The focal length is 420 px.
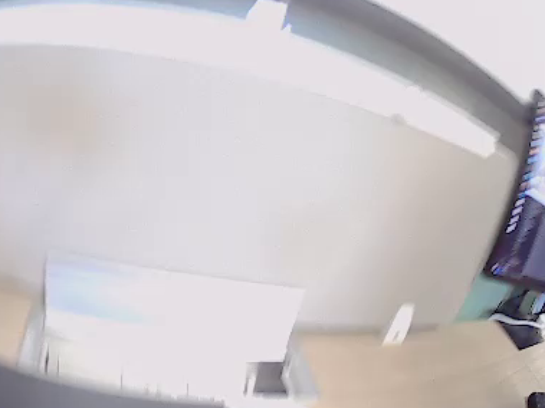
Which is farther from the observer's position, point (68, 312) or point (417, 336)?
point (417, 336)

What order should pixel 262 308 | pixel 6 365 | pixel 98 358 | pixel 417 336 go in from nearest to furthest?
1. pixel 6 365
2. pixel 98 358
3. pixel 262 308
4. pixel 417 336

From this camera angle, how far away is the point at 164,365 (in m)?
0.426

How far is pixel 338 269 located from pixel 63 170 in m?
0.341

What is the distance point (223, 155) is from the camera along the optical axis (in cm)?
40.5

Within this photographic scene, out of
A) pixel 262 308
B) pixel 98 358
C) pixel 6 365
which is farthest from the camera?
pixel 262 308

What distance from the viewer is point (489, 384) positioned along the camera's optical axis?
0.483m

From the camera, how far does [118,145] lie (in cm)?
37.6

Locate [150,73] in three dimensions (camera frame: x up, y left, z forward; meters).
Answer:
(0.124, 0.112, 0.353)

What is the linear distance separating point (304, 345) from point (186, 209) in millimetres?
245

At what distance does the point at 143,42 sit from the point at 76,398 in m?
0.353

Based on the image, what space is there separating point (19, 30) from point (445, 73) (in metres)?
0.498

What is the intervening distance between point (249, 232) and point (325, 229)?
0.088m

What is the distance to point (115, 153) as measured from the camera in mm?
378

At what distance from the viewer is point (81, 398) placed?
31.2cm

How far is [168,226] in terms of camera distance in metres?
0.424

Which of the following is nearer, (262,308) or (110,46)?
(110,46)

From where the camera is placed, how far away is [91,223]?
0.402 metres

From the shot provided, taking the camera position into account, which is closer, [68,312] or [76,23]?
[76,23]

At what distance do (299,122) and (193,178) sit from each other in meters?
0.121

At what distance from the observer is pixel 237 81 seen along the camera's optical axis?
376 mm

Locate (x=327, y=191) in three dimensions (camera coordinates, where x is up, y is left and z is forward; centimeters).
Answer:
(1.3, -6.0, 44.7)

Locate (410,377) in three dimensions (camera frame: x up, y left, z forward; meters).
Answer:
(-0.243, -0.203, 0.488)
